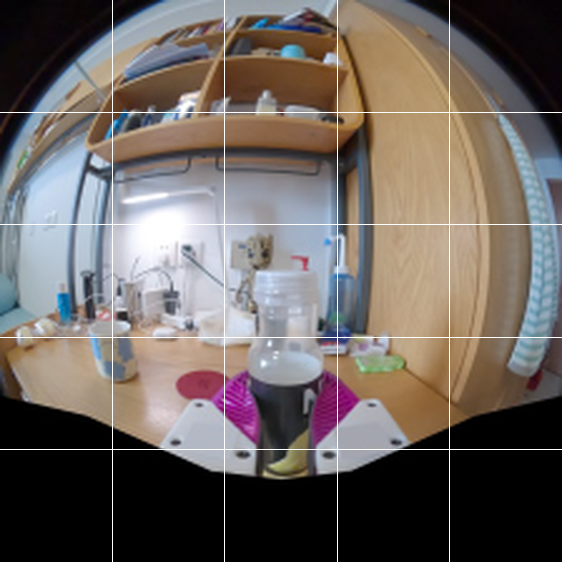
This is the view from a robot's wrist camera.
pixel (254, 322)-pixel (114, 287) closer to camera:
pixel (254, 322)
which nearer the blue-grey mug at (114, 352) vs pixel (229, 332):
blue-grey mug at (114, 352)
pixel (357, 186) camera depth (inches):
22.4
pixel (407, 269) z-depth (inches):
14.7
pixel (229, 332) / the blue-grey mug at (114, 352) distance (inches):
10.6
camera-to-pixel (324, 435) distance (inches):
2.8
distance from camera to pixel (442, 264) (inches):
10.8
